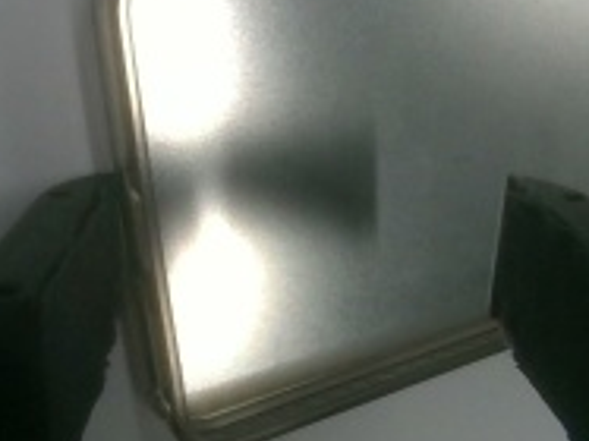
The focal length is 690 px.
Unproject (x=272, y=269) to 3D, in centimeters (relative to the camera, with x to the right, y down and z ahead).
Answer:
(-0.4, 0.8, 12.0)

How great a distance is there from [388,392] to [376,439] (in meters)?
0.014

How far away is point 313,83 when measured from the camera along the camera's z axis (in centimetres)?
11.5

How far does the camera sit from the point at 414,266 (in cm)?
13.6

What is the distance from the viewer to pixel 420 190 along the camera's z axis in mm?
132

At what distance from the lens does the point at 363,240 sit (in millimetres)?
129

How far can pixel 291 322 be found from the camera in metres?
0.125

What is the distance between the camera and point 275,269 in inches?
4.75

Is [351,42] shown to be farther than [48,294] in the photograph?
Yes

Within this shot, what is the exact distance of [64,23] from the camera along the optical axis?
0.094 metres

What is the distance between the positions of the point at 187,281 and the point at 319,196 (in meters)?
0.028

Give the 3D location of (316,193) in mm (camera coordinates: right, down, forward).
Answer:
(4, -5, 121)

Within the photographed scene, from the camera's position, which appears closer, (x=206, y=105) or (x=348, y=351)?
(x=206, y=105)

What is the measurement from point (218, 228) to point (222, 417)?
0.035m

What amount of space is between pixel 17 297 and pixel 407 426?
104 millimetres

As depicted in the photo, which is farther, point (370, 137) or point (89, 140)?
point (370, 137)

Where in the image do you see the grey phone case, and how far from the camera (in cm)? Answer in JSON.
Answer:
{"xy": [464, 162], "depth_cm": 13.5}

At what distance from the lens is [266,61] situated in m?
0.109
